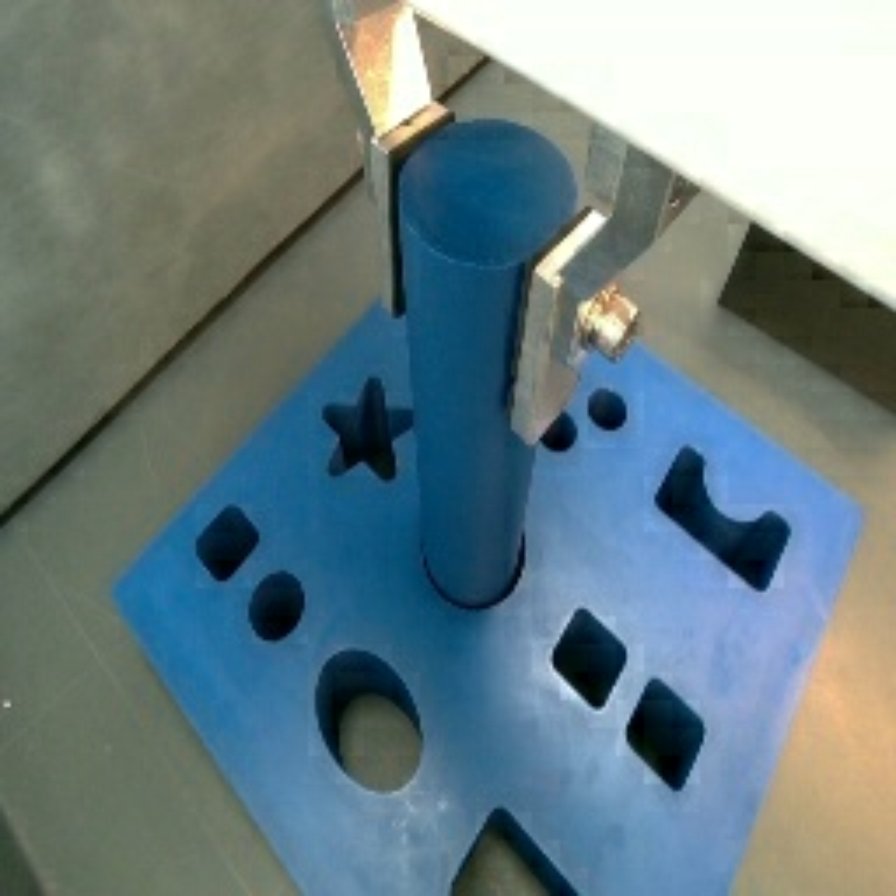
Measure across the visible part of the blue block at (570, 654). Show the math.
True size ≈ 24.7 cm
Edge pixels: (180, 513), (786, 733)
Size in the image = √((786 − 180)² + (733 − 513)²) = 645 px
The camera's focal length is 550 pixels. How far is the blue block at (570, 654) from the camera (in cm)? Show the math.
Depth = focal length × true size ÷ size in the image = 550 × 24.7 ÷ 645 = 21.1 cm
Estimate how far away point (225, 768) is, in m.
0.194
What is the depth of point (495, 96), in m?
0.450
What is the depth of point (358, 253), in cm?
37.6
